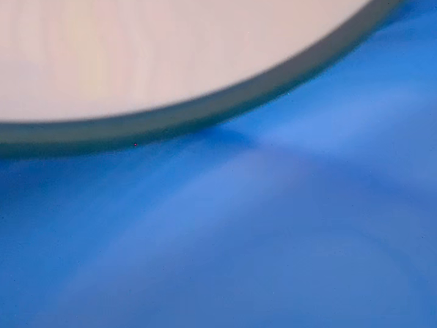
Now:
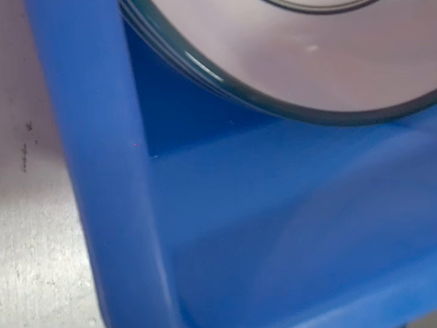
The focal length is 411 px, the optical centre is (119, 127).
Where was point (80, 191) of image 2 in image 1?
moved
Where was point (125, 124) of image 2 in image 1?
moved
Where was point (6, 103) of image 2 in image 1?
out of view
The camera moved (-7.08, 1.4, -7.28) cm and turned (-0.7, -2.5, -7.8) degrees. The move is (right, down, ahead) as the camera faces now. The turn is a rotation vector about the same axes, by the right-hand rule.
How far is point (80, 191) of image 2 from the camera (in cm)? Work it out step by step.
Match in image 1: it moved, so can't triangulate
Estimated depth: about 6.0 cm
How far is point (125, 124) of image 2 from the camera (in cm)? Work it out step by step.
Match in image 1: it moved, so can't triangulate
Estimated depth: about 6.0 cm
